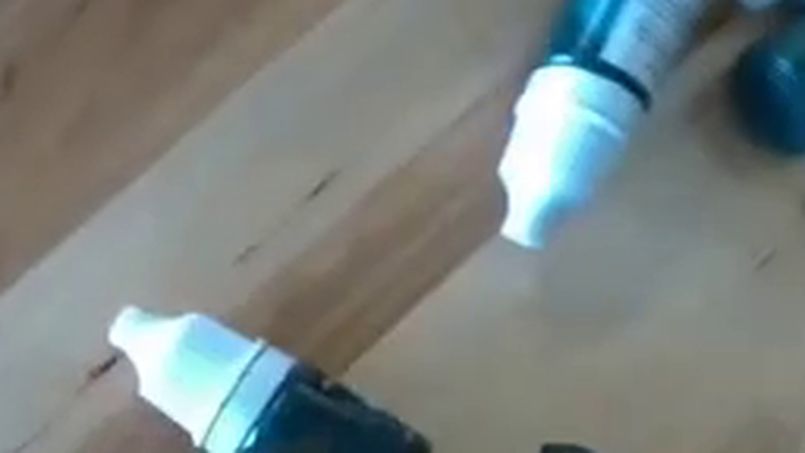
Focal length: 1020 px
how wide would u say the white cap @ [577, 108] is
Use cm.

1.5 cm

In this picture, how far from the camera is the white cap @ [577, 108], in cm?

14.7 cm

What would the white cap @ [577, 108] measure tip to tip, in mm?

27 mm

